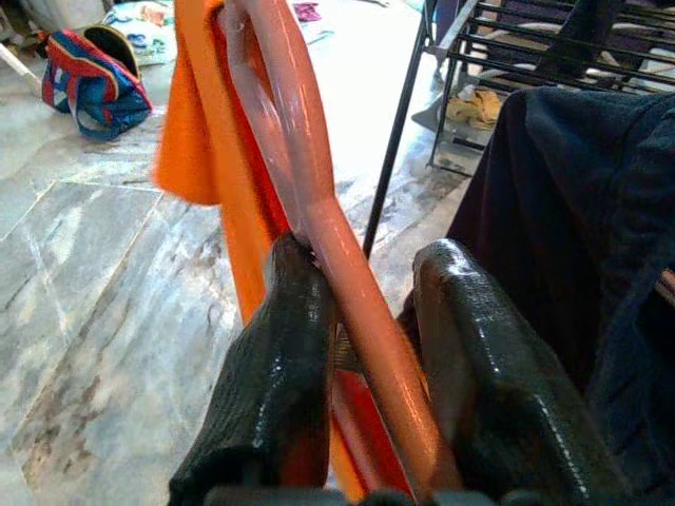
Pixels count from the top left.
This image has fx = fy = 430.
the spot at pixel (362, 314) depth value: 8 cm
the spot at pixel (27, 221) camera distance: 106 cm
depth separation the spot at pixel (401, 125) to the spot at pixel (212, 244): 37 cm
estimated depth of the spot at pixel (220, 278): 97 cm
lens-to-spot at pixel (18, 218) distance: 106 cm
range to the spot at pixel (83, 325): 88 cm
